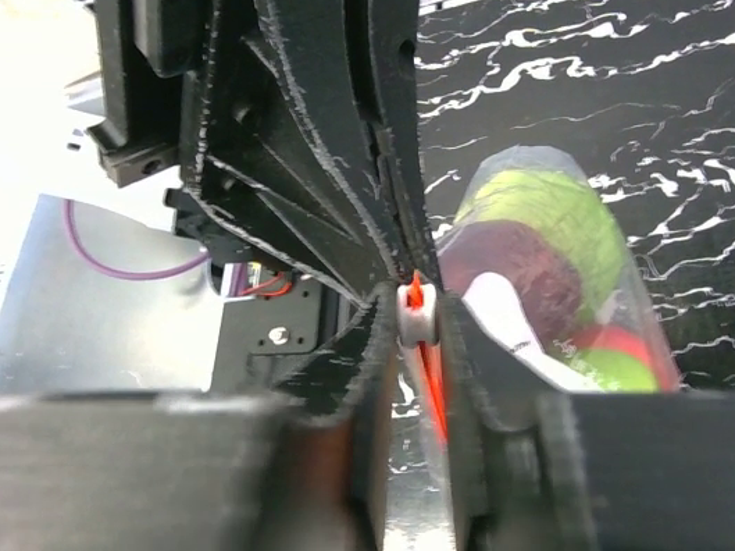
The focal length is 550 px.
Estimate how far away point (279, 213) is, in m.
0.166
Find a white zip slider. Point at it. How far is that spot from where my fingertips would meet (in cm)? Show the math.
Where the fingertips would meet: at (418, 298), depth: about 14.9 cm
White zip slider: at (416, 322), depth: about 13.8 cm
Ahead = object depth - fingertip depth = 13.8 - 14.9 = -1.1 cm
Right of the fingertips: about -0.1 cm
Down from the fingertips: about 0.5 cm
Distance = sqrt(ahead^2 + right^2 + down^2) = sqrt((-1.1)^2 + (-0.1)^2 + 0.5^2) = 1.2 cm
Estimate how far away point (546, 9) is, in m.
0.500
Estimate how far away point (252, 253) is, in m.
0.404
